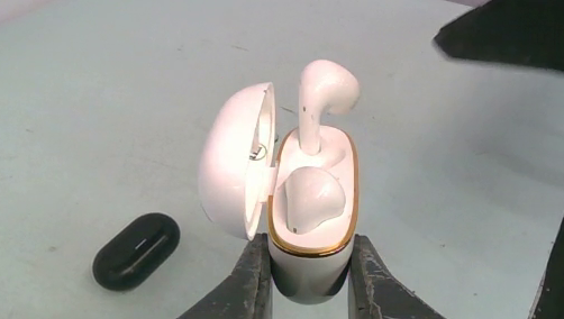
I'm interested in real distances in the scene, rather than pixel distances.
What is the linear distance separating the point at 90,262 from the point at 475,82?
405mm

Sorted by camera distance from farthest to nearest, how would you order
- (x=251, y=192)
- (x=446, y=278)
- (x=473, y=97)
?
(x=473, y=97) > (x=446, y=278) > (x=251, y=192)

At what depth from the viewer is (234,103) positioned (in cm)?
13.0

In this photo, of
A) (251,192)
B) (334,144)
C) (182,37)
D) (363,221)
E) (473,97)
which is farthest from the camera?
(182,37)

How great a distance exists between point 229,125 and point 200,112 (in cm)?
38.0

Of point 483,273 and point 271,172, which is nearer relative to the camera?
point 271,172

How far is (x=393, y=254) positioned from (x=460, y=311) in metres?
0.062

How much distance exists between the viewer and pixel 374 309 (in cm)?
8.9

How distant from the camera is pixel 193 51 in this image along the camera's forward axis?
1.936 feet

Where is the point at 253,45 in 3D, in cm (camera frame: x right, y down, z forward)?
(-3.3, -13.5, 59.0)

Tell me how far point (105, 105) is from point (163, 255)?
232 millimetres

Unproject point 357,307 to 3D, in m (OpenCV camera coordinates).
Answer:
(0.016, 0.032, 0.101)

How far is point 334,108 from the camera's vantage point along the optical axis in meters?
0.140

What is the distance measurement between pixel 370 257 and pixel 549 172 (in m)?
0.344

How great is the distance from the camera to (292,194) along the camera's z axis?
0.118 m

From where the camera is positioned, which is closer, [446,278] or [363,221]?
[446,278]

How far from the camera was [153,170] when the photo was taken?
1.428 ft

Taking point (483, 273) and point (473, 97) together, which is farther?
point (473, 97)

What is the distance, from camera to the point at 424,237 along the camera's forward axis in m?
0.355

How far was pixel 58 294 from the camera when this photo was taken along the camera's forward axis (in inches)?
13.53

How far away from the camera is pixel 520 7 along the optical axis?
18.0cm

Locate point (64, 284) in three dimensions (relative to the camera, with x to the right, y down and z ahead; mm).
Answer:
(-153, 89, 350)

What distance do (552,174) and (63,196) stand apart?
1.360 ft
